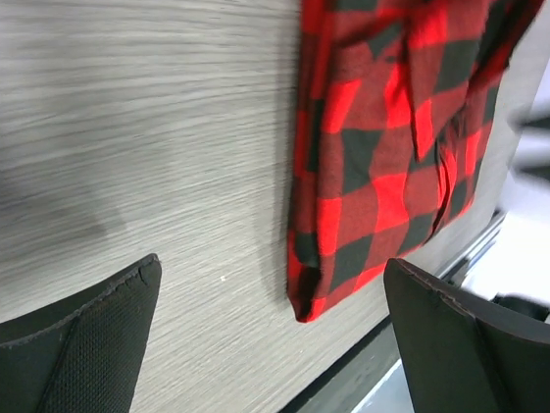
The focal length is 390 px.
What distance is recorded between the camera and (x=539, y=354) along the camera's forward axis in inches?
2.41

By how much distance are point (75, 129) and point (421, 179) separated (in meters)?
0.23

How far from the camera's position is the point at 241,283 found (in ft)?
0.76

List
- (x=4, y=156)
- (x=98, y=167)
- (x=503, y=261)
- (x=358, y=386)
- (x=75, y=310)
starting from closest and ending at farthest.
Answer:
(x=75, y=310), (x=4, y=156), (x=98, y=167), (x=358, y=386), (x=503, y=261)

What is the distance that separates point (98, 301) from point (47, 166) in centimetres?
6.1

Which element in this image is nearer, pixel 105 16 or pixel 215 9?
pixel 105 16

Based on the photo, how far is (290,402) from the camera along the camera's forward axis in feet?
1.15

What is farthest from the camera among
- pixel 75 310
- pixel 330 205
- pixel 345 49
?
pixel 330 205

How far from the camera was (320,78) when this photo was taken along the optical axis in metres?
0.19

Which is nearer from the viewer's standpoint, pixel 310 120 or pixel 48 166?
pixel 48 166

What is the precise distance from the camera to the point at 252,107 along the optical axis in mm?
189

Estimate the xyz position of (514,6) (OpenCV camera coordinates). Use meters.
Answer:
(0.178, -0.149, 0.282)

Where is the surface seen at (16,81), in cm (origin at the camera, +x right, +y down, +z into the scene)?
(-7.8, -3.8, 11.8)

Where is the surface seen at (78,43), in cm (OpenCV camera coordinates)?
(-6.4, -5.3, 12.7)

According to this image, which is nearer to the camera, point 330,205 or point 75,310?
point 75,310

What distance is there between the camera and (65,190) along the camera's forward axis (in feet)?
0.46

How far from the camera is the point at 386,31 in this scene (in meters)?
0.20

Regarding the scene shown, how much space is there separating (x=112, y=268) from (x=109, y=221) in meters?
0.02

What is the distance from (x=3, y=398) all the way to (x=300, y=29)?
0.611 feet

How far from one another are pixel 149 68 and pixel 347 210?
134 millimetres

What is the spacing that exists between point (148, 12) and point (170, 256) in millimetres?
104

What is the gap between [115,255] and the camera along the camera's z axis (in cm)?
16.3

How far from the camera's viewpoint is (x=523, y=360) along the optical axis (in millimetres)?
65
